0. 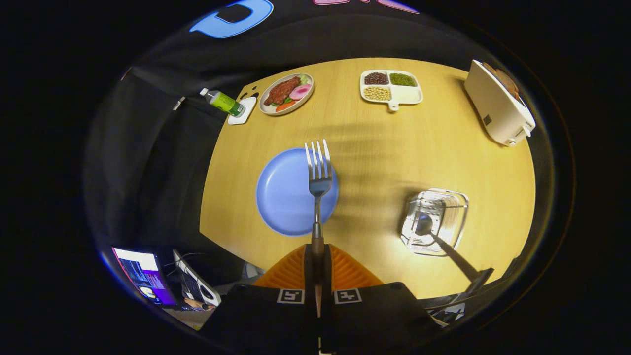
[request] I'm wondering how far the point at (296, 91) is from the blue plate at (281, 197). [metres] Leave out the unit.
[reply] 0.377
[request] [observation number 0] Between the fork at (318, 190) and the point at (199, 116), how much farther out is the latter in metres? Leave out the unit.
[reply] 0.544
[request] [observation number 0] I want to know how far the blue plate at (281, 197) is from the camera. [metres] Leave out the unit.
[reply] 0.370
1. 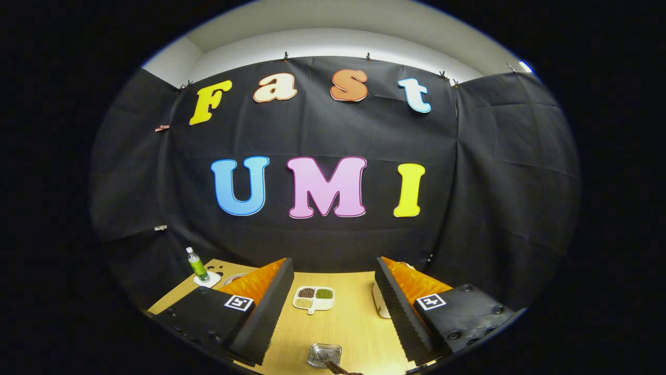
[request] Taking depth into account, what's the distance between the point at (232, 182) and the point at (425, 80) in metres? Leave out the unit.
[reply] 1.321
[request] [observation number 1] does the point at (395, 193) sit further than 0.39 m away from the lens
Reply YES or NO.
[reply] YES
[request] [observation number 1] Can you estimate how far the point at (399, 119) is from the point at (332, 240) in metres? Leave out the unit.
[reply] 0.775
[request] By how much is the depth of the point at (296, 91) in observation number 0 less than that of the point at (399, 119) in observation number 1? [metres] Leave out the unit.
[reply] 0.319
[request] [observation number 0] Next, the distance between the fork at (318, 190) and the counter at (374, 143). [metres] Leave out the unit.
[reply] 0.214
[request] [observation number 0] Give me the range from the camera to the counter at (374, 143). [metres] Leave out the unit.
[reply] 0.314
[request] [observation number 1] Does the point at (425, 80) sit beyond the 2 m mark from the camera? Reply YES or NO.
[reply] NO
